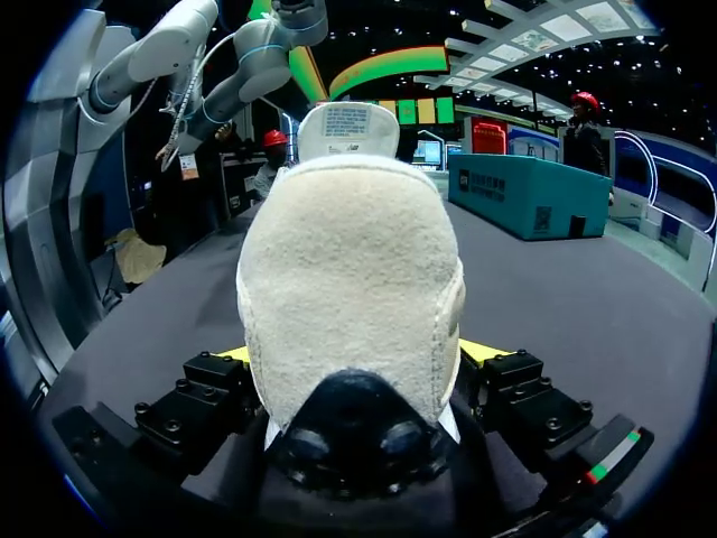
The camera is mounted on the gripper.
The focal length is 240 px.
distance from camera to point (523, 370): 0.063 m.
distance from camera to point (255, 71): 0.314 m.
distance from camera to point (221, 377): 0.063 m.
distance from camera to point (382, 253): 0.055 m.
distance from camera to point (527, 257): 0.280 m.
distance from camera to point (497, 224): 0.419 m.
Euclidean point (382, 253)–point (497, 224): 0.454 m.
